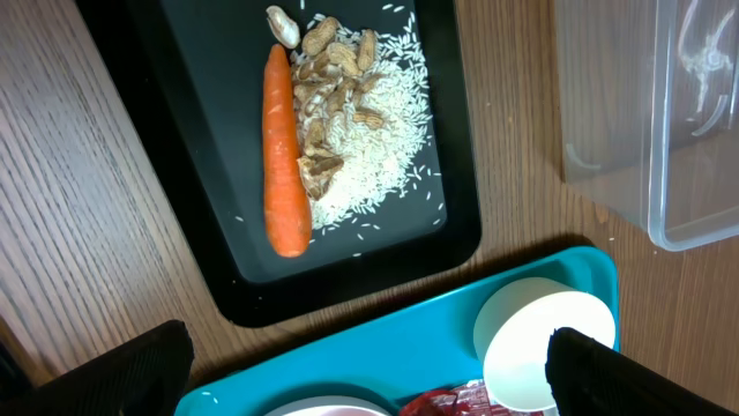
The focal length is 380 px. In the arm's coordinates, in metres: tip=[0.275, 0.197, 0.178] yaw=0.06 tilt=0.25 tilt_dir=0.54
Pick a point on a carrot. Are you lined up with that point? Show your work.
Carrot: at (285, 198)
Going straight down, the gripper lands at: (315, 179)
Error right in the picture ≈ -0.020 m
Error up in the picture ≈ -0.011 m
Picture right, in the arm's axes = (cos(yaw), sin(yaw)) = (cos(0.06), sin(0.06)) = (0.998, 0.060)
Picture up, in the arm's axes = (-sin(yaw), cos(yaw)) = (-0.060, 0.998)
Move = error right × picture right + error up × picture up = -0.020 × (0.998, 0.060) + (-0.011) × (-0.060, 0.998) = (-0.019, -0.012) m
Target = tip + move = (0.275, 0.197) + (-0.019, -0.012) = (0.256, 0.185) m
Distance to move = √((-0.019)² + (-0.012)²) = 0.022 m
Lined up (within 0.02 m)? 0.022 ≥ 0.02, so no
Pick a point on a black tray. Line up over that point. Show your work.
Black tray: at (183, 46)
Going straight down, the gripper lands at: (315, 179)
Error right in the picture ≈ -0.074 m
Error up in the picture ≈ 0.080 m
Picture right, in the arm's axes = (cos(yaw), sin(yaw)) = (cos(0.06), sin(0.06)) = (0.998, 0.060)
Picture up, in the arm's axes = (-sin(yaw), cos(yaw)) = (-0.060, 0.998)
Move = error right × picture right + error up × picture up = -0.074 × (0.998, 0.060) + 0.080 × (-0.060, 0.998) = (-0.079, 0.075) m
Target = tip + move = (0.275, 0.197) + (-0.079, 0.075) = (0.196, 0.272) m
Distance to move = √((-0.079)² + 0.075²) = 0.109 m
Lined up already (within 0.02 m)? 0.109 ≥ 0.02, so no
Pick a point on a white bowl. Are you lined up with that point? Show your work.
White bowl: at (537, 306)
Going straight down, the gripper lands at: (315, 179)
Error right in the picture ≈ 0.167 m
Error up in the picture ≈ -0.106 m
Picture right, in the arm's axes = (cos(yaw), sin(yaw)) = (cos(0.06), sin(0.06)) = (0.998, 0.060)
Picture up, in the arm's axes = (-sin(yaw), cos(yaw)) = (-0.060, 0.998)
Move = error right × picture right + error up × picture up = 0.167 × (0.998, 0.060) + (-0.106) × (-0.060, 0.998) = (0.173, -0.096) m
Target = tip + move = (0.275, 0.197) + (0.173, -0.096) = (0.448, 0.101) m
Distance to move = √(0.173² + (-0.096)²) = 0.198 m
Lined up (within 0.02 m)? 0.198 ≥ 0.02, so no
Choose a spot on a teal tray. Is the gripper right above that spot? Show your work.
Teal tray: at (401, 356)
Going straight down, the gripper lands at: (315, 179)
Error right in the picture ≈ 0.072 m
Error up in the picture ≈ -0.177 m
Picture right, in the arm's axes = (cos(yaw), sin(yaw)) = (cos(0.06), sin(0.06)) = (0.998, 0.060)
Picture up, in the arm's axes = (-sin(yaw), cos(yaw)) = (-0.060, 0.998)
Move = error right × picture right + error up × picture up = 0.072 × (0.998, 0.060) + (-0.177) × (-0.060, 0.998) = (0.082, -0.172) m
Target = tip + move = (0.275, 0.197) + (0.082, -0.172) = (0.357, 0.025) m
Distance to move = √(0.082² + (-0.172)²) = 0.191 m
Lined up (within 0.02 m)? 0.191 ≥ 0.02, so no
